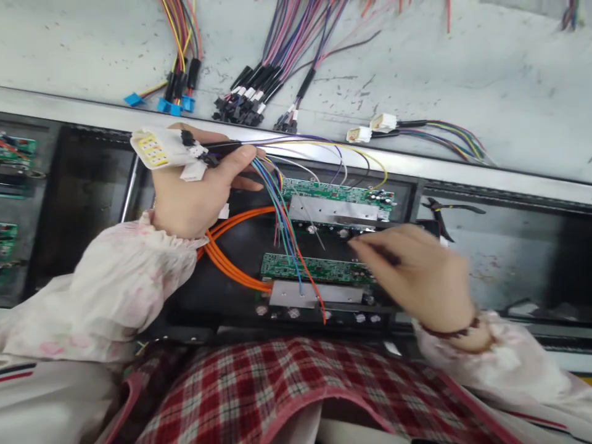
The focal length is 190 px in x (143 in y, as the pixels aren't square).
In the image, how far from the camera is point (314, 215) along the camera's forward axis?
233 millimetres

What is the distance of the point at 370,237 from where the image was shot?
0.20 metres

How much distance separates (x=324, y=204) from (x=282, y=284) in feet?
0.44

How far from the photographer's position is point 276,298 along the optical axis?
9.02 inches

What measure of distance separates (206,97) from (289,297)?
14.44 inches

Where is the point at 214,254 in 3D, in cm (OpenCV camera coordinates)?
(-9.9, 5.3, 22.6)

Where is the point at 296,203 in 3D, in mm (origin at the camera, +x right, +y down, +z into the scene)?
(0, -30, 229)

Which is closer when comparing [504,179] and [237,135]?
[237,135]

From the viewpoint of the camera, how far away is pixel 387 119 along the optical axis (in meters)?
0.27

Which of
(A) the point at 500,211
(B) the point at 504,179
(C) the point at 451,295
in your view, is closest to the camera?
(C) the point at 451,295

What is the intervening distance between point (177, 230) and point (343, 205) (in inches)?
7.09

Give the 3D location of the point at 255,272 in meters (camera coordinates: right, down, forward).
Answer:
(-0.055, 0.090, 0.255)

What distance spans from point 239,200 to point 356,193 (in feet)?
0.52

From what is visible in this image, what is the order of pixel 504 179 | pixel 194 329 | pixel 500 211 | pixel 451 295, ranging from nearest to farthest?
pixel 451 295
pixel 194 329
pixel 504 179
pixel 500 211

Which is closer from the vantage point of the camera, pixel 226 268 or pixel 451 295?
pixel 451 295

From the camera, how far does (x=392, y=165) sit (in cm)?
28.8

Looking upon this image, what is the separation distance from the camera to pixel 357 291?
0.799 feet

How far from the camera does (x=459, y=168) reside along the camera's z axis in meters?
0.31

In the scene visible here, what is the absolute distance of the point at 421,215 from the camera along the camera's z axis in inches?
16.67

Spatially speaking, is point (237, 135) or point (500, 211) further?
point (500, 211)

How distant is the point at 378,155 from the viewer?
11.84 inches

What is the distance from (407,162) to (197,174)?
29.6cm

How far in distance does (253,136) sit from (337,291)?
26.7 cm
